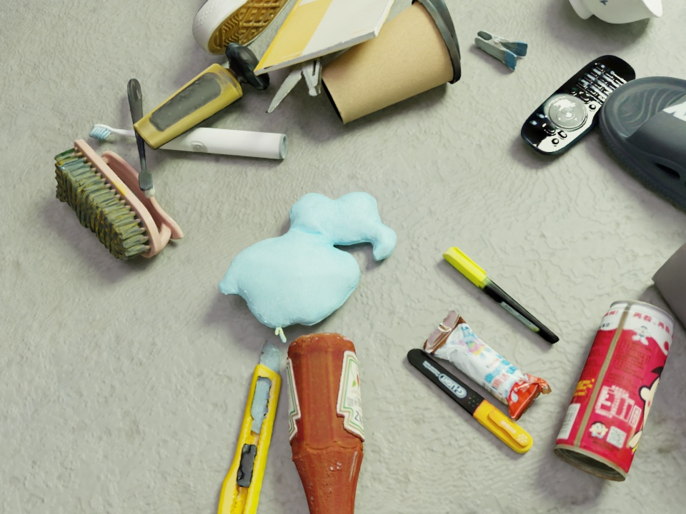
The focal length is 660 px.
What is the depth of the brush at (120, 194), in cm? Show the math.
Edges: (66, 150), (158, 253)
Real size across the view ≈ 13.8 cm
Apparent size = √((158 − 66)² + (253 − 150)²) = 138 px
Depth = focal length × real size ÷ apparent size = 660 × 13.8 ÷ 138 = 66.0 cm
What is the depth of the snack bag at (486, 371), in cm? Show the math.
Edges: (436, 327), (532, 401)
Real size across the view ≈ 10.2 cm
Apparent size = √((532 − 436)² + (401 − 327)²) = 121 px
Depth = focal length × real size ÷ apparent size = 660 × 10.2 ÷ 121 = 55.6 cm
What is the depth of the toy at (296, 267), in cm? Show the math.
Edges: (252, 314), (376, 201)
Real size across the view ≈ 15.4 cm
Apparent size = √((376 − 252)² + (314 − 201)²) = 168 px
Depth = focal length × real size ÷ apparent size = 660 × 15.4 ÷ 168 = 60.5 cm
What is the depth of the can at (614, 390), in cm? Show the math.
Edges: (647, 303), (586, 472)
Real size across the view ≈ 14.0 cm
Apparent size = √((647 − 586)² + (472 − 303)²) = 180 px
Depth = focal length × real size ÷ apparent size = 660 × 14.0 ÷ 180 = 51.3 cm
